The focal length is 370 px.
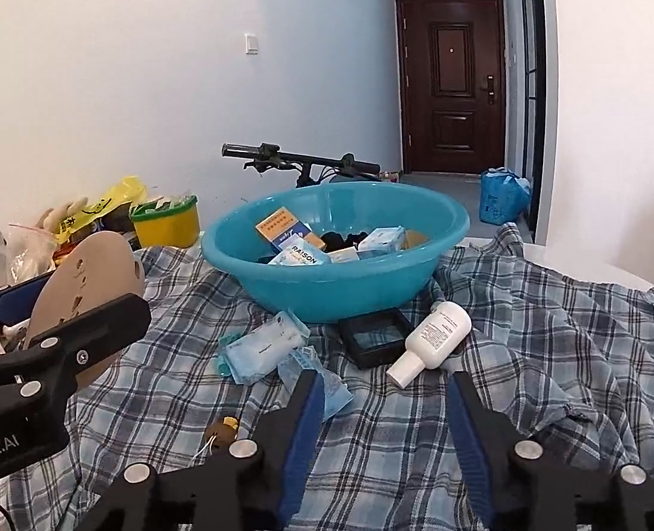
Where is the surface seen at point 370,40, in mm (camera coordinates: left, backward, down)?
(-307, -2747, -1959)

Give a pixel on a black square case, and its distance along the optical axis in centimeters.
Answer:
[373,335], 37.9 centimeters

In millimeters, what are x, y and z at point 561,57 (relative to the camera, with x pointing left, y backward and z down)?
(-917, -1102, -887)

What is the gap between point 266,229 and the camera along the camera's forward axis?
0.496 metres

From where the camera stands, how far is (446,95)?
3.675 meters

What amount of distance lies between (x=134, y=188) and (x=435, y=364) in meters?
0.753

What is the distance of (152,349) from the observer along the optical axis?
380 millimetres

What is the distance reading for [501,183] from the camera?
8.065 feet

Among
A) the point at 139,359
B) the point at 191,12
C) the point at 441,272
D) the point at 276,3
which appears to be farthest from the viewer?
the point at 276,3

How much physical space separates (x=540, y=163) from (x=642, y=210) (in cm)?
109.9

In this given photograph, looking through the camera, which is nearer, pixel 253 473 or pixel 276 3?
pixel 253 473

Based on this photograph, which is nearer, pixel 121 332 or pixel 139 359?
pixel 121 332

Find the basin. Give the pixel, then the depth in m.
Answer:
(334, 293), 0.363 m

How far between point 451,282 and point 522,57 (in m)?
3.120

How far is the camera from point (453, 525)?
0.578ft

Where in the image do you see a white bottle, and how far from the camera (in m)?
[433,341], 0.304 m

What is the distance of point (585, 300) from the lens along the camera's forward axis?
0.367m

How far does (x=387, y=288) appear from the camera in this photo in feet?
1.243

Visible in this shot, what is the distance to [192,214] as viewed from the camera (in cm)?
71.5

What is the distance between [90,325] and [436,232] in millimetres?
457
